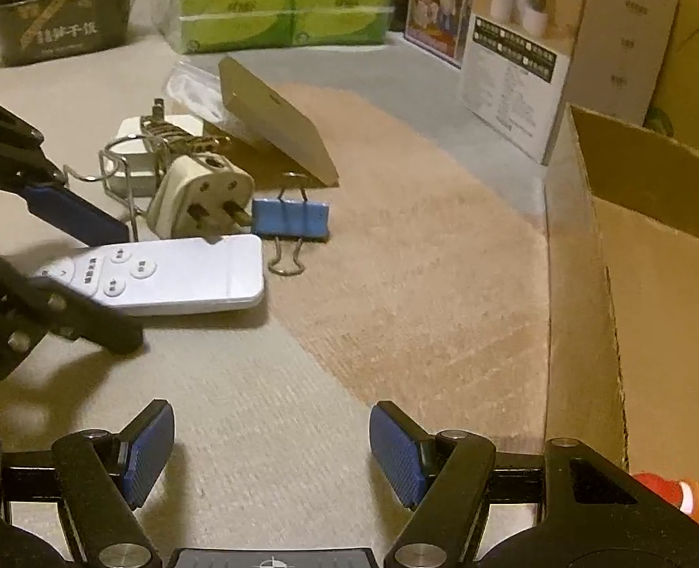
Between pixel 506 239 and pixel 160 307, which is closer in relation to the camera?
pixel 160 307

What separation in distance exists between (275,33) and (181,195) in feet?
1.293

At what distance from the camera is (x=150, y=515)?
145 millimetres

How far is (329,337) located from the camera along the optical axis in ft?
0.708

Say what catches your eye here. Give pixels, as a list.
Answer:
- red toy [668, 491]

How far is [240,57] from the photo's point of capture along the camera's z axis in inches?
19.49

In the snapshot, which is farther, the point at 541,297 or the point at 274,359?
the point at 541,297

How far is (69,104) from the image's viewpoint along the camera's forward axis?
0.380 metres

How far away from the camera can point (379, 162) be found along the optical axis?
0.342 m

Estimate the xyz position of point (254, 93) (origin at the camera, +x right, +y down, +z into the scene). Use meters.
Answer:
(-0.059, -0.124, 0.308)

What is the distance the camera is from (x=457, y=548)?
0.060 meters

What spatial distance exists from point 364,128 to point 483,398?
250 millimetres

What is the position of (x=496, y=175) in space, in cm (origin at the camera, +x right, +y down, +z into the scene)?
(10.9, -7.8, 35.4)

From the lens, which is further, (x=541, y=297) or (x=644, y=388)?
(x=541, y=297)

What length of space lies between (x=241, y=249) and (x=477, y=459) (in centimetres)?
15.4

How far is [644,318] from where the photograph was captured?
0.253 metres

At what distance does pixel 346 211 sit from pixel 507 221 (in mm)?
103

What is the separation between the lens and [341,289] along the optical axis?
0.240 meters
